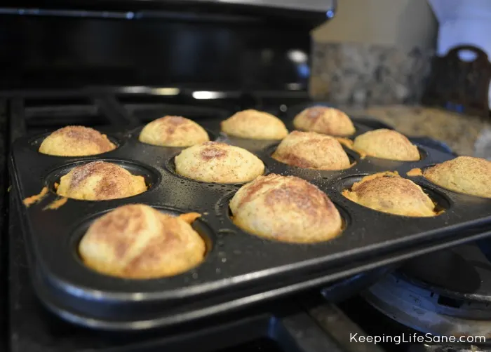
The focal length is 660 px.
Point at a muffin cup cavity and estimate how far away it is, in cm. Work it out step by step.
Location: (90, 220)
Endpoints: (68, 247), (215, 235)
Apparent size = sqrt((215 - 68)^2 + (247 - 235)^2) = 147 px
True size: about 7.3 cm
Depth = focal length * true size / apparent size = 660 * 7.3 / 147 = 32.8 cm
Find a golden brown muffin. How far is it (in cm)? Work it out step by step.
Location: (142, 243)
Endpoints: (80, 243), (205, 246)
Apparent size = sqrt((205 - 80)^2 + (246 - 243)^2) = 125 px
True size: about 5.8 cm
Depth = focal length * true size / apparent size = 660 * 5.8 / 125 = 30.6 cm
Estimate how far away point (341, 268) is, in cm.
31.3
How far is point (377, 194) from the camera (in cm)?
39.2
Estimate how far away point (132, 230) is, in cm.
30.7
